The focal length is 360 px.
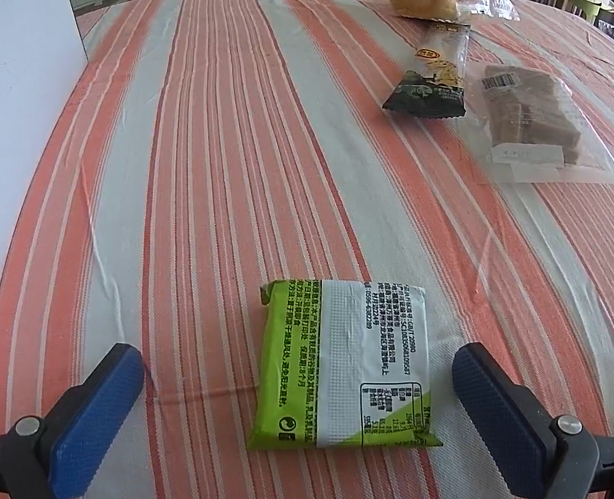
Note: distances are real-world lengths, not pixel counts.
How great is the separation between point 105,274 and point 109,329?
0.081 ft

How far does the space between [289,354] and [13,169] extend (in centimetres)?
16.9

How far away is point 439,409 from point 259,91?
0.190 metres

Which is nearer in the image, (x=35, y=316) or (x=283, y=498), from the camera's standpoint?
(x=283, y=498)

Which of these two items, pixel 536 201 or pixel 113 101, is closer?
pixel 536 201

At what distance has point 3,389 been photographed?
0.318 feet

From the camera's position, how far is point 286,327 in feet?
0.344

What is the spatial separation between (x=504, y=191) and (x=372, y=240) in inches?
3.12

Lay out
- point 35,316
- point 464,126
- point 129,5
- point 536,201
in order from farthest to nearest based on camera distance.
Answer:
point 129,5 > point 464,126 > point 536,201 > point 35,316

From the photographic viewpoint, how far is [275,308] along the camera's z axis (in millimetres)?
108

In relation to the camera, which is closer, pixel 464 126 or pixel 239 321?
pixel 239 321

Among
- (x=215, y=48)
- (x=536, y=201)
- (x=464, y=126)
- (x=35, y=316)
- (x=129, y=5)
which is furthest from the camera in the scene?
(x=129, y=5)

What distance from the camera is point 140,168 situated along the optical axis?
0.536ft

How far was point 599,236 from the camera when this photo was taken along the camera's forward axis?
0.147 m

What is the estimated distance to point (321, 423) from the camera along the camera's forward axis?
90mm

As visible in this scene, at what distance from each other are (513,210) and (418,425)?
0.374 feet

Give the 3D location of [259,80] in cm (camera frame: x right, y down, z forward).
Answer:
(-2.9, -10.6, 21.1)

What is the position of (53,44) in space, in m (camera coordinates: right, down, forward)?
(-0.174, -0.142, 0.176)

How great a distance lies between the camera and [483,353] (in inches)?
3.88

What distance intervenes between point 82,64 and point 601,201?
1.264ft

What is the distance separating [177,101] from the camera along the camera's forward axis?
0.649 ft

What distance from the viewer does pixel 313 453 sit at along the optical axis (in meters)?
0.097

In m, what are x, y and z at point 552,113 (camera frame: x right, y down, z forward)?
(0.141, -0.076, 0.163)
